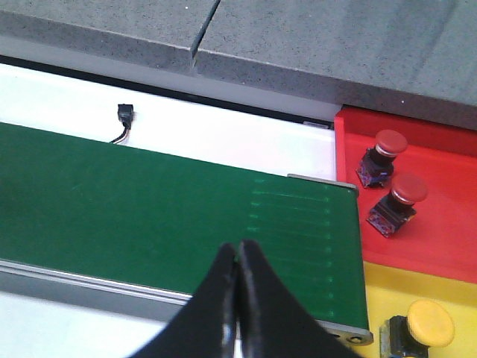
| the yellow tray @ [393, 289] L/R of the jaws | right |
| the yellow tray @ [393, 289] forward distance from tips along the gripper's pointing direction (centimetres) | 22.5 |
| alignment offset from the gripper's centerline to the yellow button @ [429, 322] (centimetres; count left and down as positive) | [-15.2, 14.9] |
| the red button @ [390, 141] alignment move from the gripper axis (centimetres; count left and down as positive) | [-17.6, 5.0] |
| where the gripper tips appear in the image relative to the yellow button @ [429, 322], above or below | above |
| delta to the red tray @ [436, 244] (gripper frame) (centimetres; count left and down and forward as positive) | [-23.1, 16.3, 28.2] |
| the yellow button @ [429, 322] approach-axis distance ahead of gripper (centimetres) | 14.0 |
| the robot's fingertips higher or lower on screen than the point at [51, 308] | higher |
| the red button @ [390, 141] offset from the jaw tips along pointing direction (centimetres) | 32.3 |
